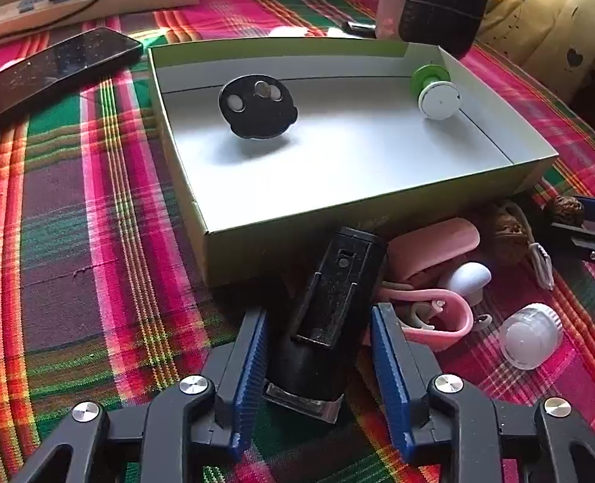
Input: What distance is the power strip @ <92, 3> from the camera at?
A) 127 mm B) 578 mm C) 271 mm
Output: C)
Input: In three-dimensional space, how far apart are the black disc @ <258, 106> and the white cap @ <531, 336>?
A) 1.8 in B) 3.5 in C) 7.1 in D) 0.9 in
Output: C)
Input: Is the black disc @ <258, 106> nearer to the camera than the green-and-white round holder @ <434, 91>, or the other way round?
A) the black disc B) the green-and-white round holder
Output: A)
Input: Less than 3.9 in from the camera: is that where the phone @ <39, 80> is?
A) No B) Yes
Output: A)
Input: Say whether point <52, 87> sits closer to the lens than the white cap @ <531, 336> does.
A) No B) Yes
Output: A)
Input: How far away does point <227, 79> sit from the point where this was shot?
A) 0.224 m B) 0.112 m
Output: A)
